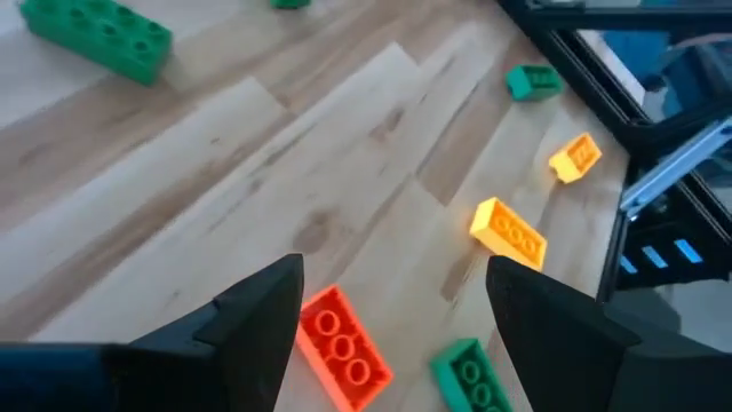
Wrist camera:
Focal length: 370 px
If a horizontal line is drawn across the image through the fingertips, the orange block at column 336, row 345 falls below it.
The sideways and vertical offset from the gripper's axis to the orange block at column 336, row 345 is 1.1 in left and 3.5 in down.
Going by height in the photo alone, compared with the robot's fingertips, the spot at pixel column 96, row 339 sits lower.
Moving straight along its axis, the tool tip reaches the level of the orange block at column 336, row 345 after 3.0 in.
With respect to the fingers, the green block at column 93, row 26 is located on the left.
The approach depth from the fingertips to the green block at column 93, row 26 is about 4.9 in.
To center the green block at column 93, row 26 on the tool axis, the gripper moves 6.3 in left and 3.2 in up.
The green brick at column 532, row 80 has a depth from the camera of 15.4 in.
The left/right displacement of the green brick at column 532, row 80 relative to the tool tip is 6.4 in right.
